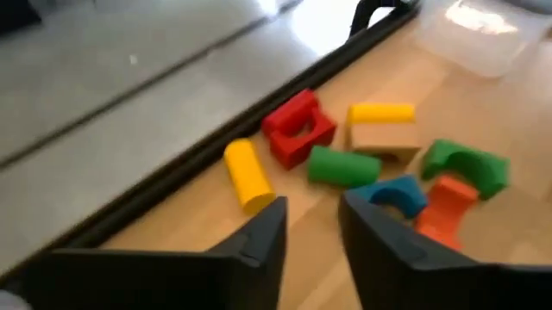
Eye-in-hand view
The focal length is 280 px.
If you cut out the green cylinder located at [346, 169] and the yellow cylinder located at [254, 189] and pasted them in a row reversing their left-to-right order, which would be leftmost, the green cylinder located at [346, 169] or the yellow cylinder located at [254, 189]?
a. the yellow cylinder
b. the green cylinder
b
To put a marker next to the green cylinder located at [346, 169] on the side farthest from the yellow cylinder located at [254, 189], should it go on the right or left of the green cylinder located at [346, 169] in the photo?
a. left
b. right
b
